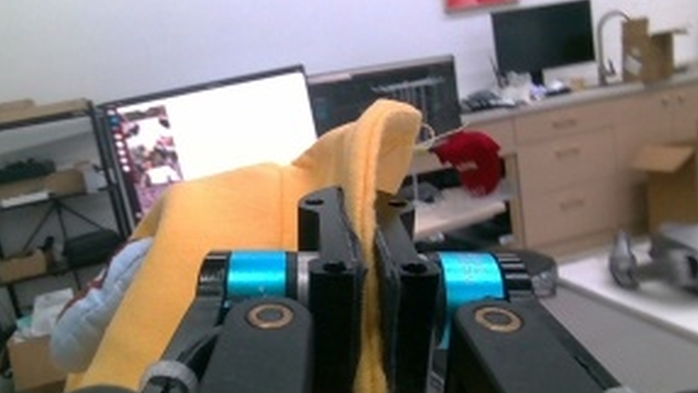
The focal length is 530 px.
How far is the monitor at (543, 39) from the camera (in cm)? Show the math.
Physical span ≈ 34.0 cm
Edges: (539, 5), (547, 66)
Span in pixels = sqrt((547 - 539)^2 + (66 - 5)^2) = 62 px
Distance = focal length * physical span / span in pixels = 530 * 34.0 / 62 = 290.6 cm
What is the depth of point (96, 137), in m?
2.702
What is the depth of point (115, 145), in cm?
149.6
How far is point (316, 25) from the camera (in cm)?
291.0
